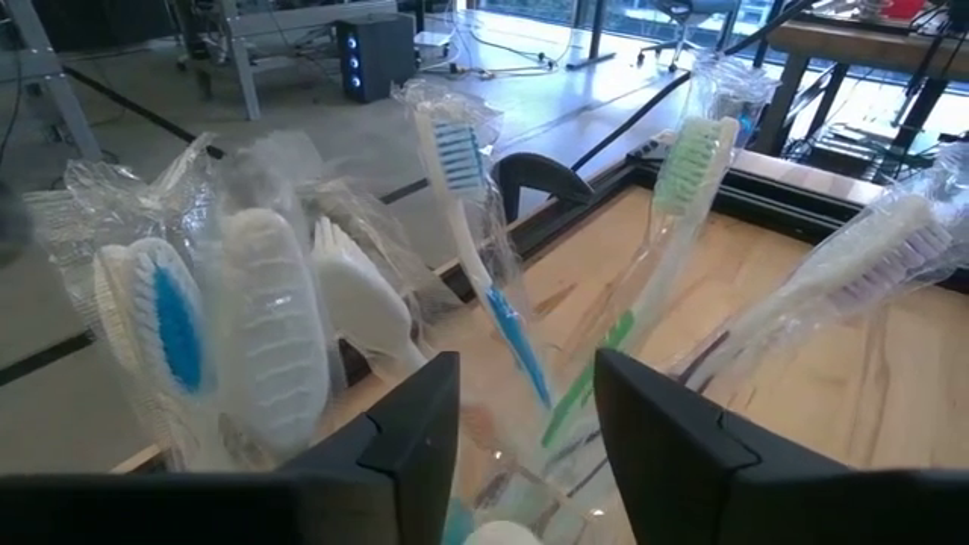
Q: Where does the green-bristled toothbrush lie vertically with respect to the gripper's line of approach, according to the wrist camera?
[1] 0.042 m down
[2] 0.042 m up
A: [2] 0.042 m up
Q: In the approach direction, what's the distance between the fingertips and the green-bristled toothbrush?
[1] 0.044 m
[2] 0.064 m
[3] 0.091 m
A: [1] 0.044 m
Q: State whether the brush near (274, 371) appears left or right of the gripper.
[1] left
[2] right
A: [1] left
